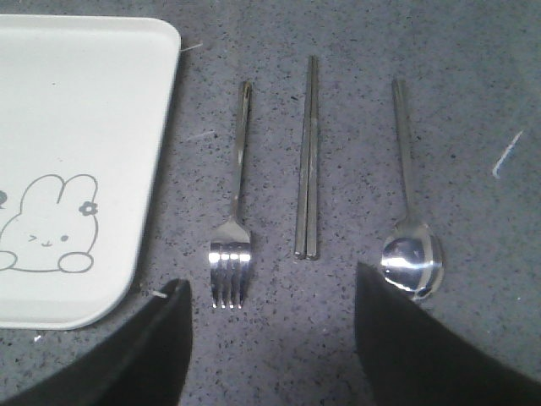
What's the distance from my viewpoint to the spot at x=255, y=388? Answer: around 21.7 centimeters
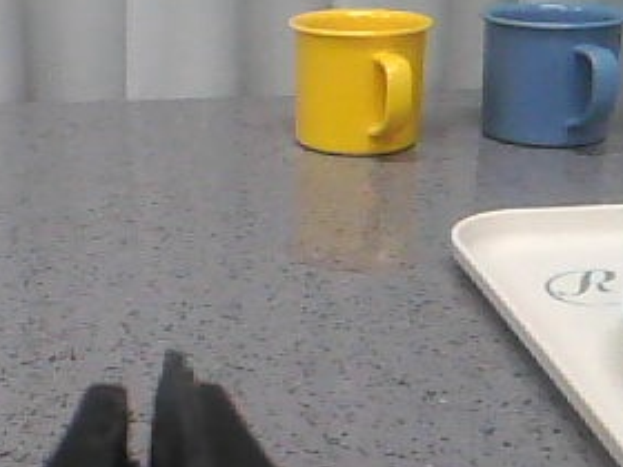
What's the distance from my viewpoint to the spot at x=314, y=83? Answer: around 57.8 centimeters
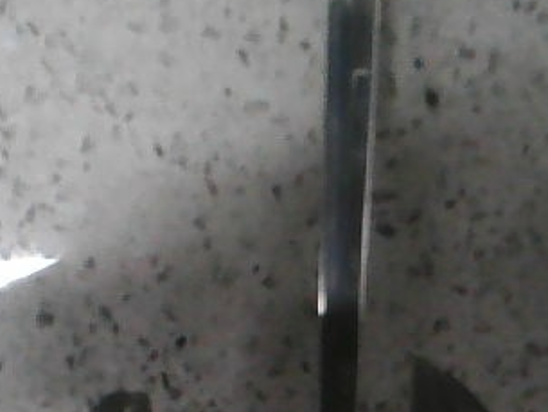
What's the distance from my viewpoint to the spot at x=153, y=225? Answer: around 13.3 centimeters
